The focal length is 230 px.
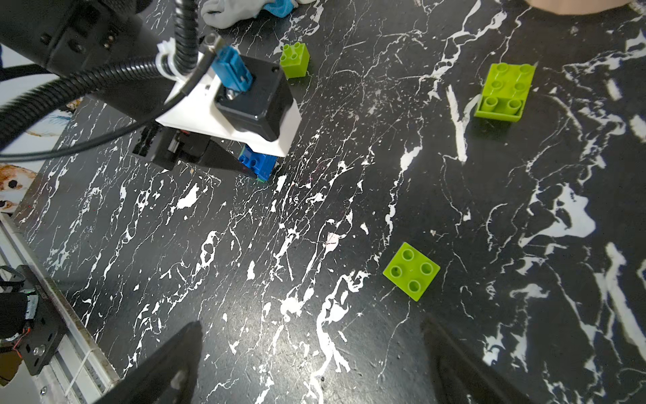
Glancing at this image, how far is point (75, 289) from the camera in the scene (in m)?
0.36

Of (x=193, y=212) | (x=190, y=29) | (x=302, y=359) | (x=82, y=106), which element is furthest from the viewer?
(x=82, y=106)

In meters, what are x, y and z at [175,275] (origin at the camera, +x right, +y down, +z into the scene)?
(-0.178, 0.085, 0.293)

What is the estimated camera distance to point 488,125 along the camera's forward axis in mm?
210

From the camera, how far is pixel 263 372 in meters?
0.22

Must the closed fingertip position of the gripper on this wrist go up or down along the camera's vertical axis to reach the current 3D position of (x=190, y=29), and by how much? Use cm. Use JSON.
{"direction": "up", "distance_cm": 11.9}

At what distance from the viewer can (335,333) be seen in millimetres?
209

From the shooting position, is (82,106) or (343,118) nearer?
(343,118)

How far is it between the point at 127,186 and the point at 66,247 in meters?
0.16

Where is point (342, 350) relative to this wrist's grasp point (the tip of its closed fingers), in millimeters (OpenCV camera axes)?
(25, 71, 108)

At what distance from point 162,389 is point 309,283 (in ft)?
0.55

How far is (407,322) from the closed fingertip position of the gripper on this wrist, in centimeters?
13.1

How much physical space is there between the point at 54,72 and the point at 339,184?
0.21 m

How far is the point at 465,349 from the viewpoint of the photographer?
0.08 metres

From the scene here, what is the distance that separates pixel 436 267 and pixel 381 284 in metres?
0.05

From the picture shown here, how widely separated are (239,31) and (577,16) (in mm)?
424

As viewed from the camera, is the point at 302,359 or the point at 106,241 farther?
the point at 106,241

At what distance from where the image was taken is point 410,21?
27.0 centimetres

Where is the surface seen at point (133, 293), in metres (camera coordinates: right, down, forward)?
(-0.248, 0.114, 0.311)

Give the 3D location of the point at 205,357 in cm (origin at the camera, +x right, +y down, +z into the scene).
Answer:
(-11.9, 15.6, 24.8)

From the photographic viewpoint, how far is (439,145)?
220mm

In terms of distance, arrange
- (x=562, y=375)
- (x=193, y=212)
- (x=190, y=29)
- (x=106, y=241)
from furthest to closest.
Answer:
(x=106, y=241)
(x=193, y=212)
(x=562, y=375)
(x=190, y=29)

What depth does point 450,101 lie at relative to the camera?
0.748ft

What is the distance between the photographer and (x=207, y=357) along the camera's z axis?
0.25m

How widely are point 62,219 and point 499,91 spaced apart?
684mm

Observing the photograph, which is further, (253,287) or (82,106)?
(82,106)

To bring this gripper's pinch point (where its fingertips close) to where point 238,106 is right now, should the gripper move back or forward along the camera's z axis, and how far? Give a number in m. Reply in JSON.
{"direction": "forward", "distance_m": 0.020}
